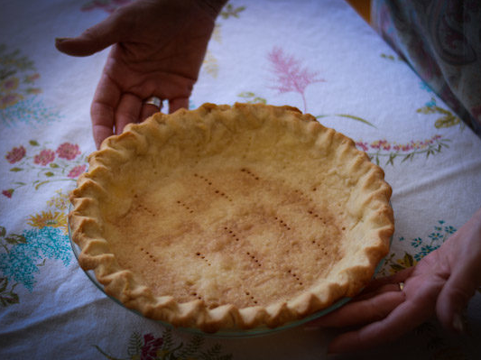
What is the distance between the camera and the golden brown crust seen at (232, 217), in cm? 48.3cm
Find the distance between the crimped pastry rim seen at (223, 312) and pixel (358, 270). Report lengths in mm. 100mm
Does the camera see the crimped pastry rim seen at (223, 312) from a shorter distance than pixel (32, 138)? Yes
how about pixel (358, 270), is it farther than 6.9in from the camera Yes
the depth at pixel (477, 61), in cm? 54.8cm
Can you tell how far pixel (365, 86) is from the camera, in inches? 25.6in
